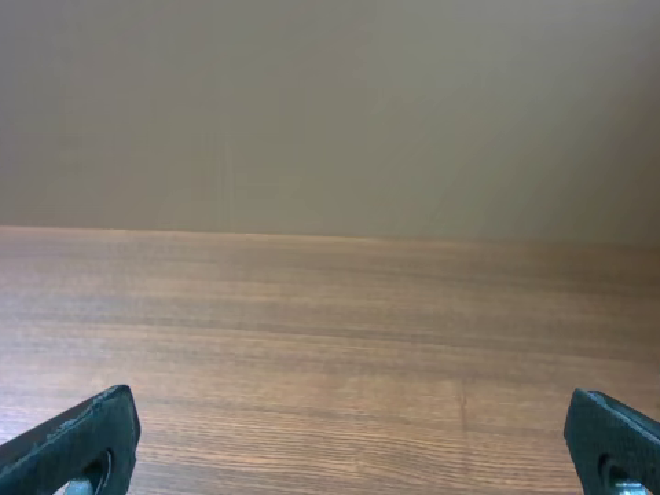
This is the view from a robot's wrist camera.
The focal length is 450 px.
So how far away from us is the surface at (271, 325) in this picture?
[A] 90.9 cm
[B] 44.8 cm
Answer: [B]
Looking at this photo, what's the depth of the surface at (145, 451)?
[A] 31.9 cm
[B] 69.2 cm
[C] 150.4 cm
[D] 326.9 cm
Answer: [A]
which one is more distant the surface at (396, 422) or the surface at (553, 472)
[A] the surface at (553, 472)
[B] the surface at (396, 422)
Answer: [B]
Guess how far the surface at (472, 341) is from the lens.
[A] 21.3 cm
[B] 154.5 cm
[C] 79.8 cm
[D] 41.2 cm
Answer: [D]
how about the surface at (506, 123), is it farther than 100 cm from the camera
[A] Yes
[B] No
Answer: [B]
For the log: distance between the surface at (145, 451) and the surface at (396, 422)?
[A] 17.9 cm
[B] 10.3 cm
Answer: [A]
